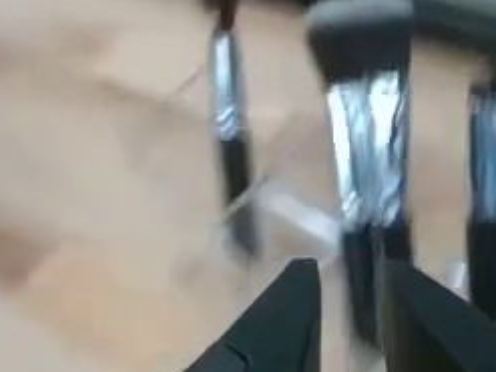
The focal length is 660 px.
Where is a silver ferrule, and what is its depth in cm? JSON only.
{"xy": [225, 49], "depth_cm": 23.6}
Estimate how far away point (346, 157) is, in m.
0.21
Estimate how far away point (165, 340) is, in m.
0.27
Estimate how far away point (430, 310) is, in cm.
8.4
